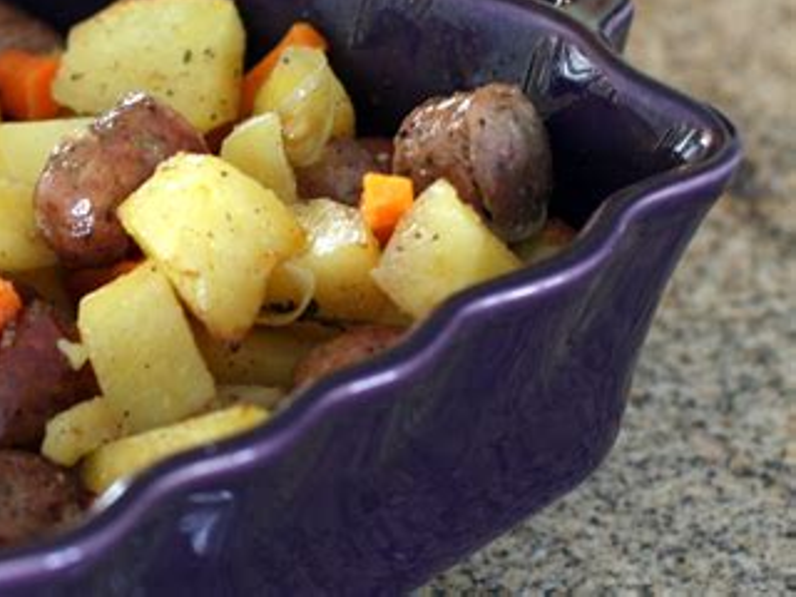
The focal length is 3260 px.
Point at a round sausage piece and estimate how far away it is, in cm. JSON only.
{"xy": [105, 177], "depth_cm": 66.3}
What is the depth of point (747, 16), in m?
0.943
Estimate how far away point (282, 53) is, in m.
0.729
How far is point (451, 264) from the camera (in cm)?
64.5
